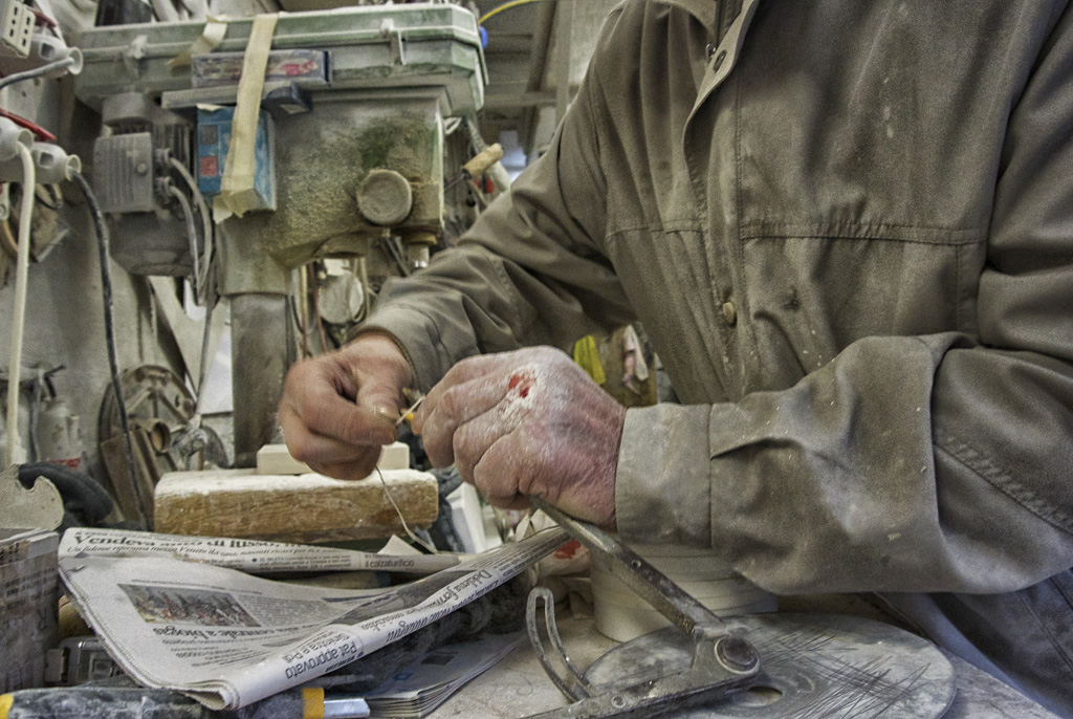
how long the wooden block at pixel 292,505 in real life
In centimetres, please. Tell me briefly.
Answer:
Physically, the wooden block at pixel 292,505 is about 23.1 centimeters in length.
